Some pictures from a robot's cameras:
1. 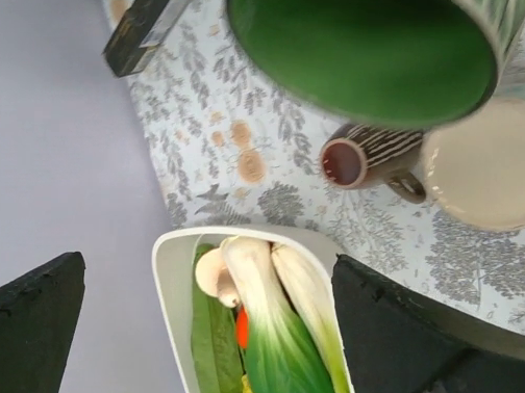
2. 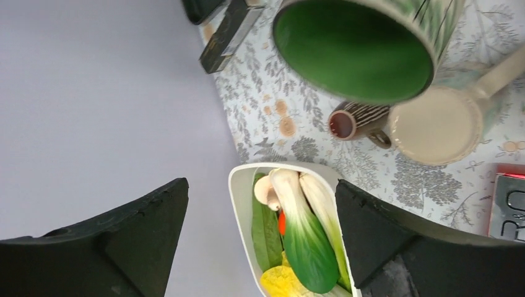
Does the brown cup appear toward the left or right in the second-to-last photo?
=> Right
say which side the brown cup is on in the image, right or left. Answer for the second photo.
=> Right
